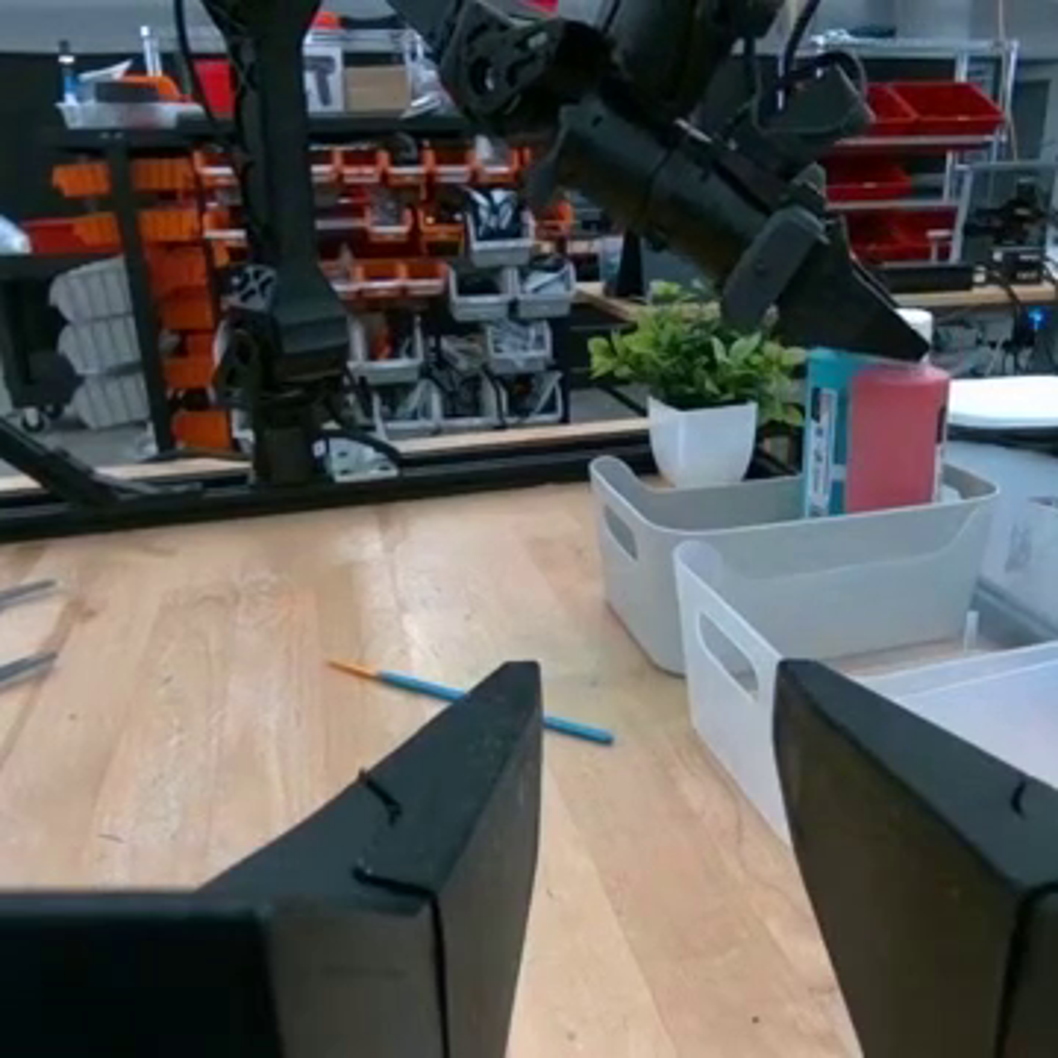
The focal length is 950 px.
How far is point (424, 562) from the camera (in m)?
0.637
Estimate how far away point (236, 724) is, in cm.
45.3
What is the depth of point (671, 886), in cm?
34.1
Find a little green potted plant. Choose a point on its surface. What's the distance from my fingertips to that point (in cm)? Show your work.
Where the fingertips would meet: at (654, 704), depth ≈ 10.9 cm
Little green potted plant: at (712, 368), depth ≈ 71.7 cm
Ahead = object depth − fingertip depth = 71.7 − 10.9 = 60.8 cm
Right of the fingertips ≈ 10.3 cm
Down from the fingertips ≈ -15.0 cm
Distance = √(ahead² + right² + down²) = √(60.8² + 10.3² + (-15.0)²) = 63.5 cm
